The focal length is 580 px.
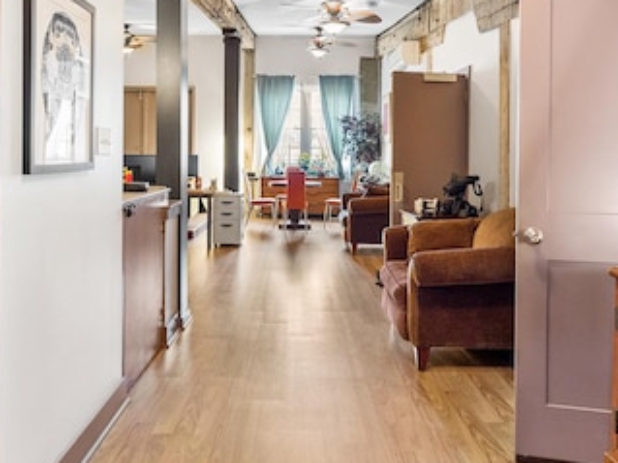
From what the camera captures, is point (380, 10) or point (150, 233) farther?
point (380, 10)

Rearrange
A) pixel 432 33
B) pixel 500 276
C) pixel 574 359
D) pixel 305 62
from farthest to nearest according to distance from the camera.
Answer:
1. pixel 305 62
2. pixel 432 33
3. pixel 500 276
4. pixel 574 359

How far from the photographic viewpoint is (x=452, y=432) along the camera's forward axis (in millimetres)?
2809

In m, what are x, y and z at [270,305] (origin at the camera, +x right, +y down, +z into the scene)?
(-0.32, 0.58, 4.77)

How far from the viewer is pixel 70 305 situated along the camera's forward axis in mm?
2307

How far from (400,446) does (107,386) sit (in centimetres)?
136

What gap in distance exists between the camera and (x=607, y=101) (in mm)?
2320

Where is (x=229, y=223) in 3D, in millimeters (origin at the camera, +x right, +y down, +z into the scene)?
(-988, -118, 7186)

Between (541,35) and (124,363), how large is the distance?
251 centimetres

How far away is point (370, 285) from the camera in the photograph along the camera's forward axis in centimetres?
550

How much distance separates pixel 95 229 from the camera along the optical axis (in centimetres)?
252

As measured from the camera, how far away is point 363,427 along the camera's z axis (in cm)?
283

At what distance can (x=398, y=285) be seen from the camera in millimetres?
3780

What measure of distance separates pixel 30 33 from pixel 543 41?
1.95 meters

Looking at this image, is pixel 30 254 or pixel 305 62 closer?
pixel 30 254

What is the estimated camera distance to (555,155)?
2378 millimetres

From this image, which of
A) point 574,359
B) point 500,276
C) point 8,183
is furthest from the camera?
point 500,276

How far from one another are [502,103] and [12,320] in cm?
393

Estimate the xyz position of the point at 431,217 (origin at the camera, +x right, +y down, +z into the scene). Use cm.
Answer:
(104, -13, 503)

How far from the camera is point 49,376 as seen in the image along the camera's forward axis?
2.14 metres

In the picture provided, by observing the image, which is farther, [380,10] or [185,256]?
[380,10]

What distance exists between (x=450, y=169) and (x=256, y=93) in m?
4.74

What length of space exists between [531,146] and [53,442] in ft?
7.13
